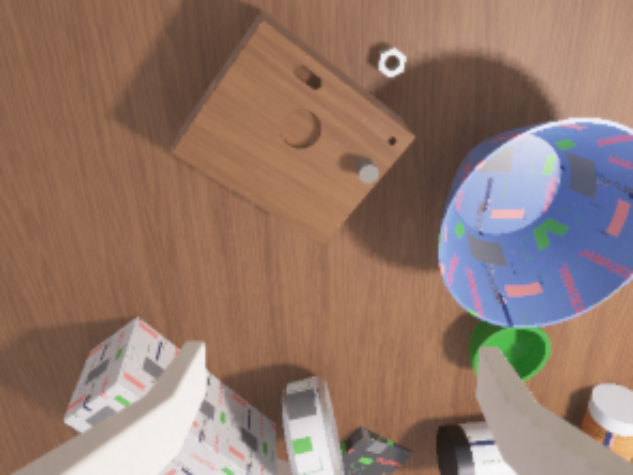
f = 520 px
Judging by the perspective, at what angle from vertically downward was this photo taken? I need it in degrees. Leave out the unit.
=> 31
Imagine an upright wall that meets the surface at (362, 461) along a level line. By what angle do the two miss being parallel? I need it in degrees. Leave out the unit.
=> 81
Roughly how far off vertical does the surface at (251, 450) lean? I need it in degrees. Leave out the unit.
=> 0
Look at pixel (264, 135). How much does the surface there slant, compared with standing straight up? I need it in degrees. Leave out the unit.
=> 90
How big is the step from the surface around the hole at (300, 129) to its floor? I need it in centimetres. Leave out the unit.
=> 0.5
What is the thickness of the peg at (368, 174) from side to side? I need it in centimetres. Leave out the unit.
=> 1.2
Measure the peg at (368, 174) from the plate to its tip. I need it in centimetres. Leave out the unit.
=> 1.3
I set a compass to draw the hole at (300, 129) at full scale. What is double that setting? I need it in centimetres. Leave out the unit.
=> 2.5
